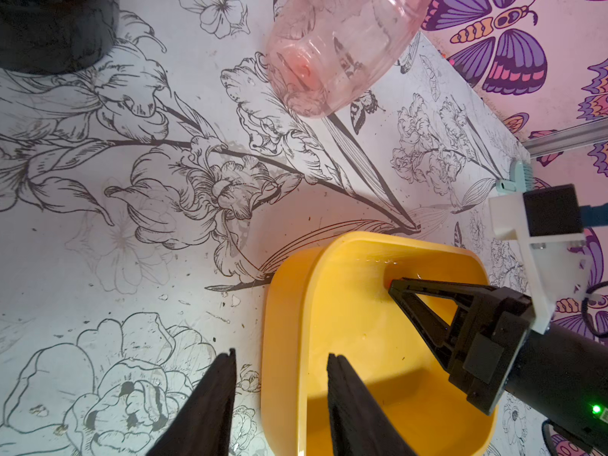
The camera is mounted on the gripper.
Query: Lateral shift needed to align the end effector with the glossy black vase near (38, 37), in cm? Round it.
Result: left: 11 centimeters
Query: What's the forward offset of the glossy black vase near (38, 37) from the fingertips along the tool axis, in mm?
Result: 78 millimeters
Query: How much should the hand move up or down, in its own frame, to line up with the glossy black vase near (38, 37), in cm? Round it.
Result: up: 11 centimeters
